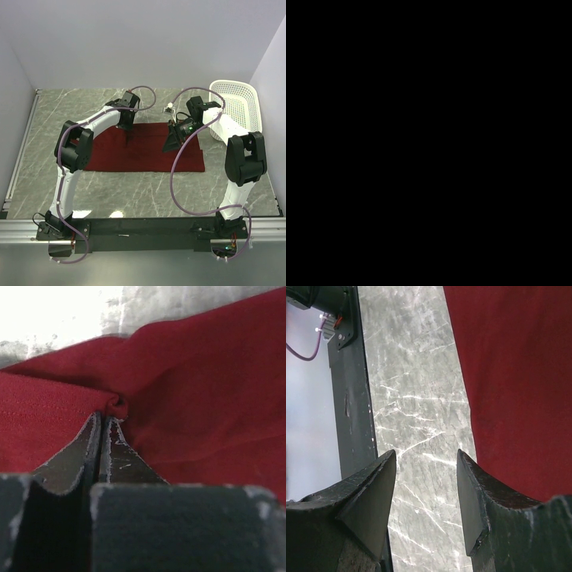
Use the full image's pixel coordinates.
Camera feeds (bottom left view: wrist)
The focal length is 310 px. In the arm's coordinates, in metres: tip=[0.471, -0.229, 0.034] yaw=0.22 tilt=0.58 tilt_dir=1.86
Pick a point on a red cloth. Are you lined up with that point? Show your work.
Red cloth: pixel (117, 405)
Where the gripper would land: (107, 414)
Error right in the image ≈ 0.005 m
Error up in the image ≈ 0.006 m
Image right, in the arm's axes = (cos(yaw), sin(yaw)) = (cos(0.22), sin(0.22)) = (0.976, 0.218)
Image up, in the arm's axes = (-sin(yaw), cos(yaw)) = (-0.218, 0.976)
Move = error right · image right + error up · image up = 0.005 · (0.976, 0.218) + 0.006 · (-0.218, 0.976) = (0.004, 0.007) m
Target = tip + move = (0.471, -0.229) + (0.004, 0.007) = (0.475, -0.222) m
Length of the move = √(0.004² + 0.007²) = 0.008 m
Lined up (within 0.02 m)? 0.008 < 0.02, so yes
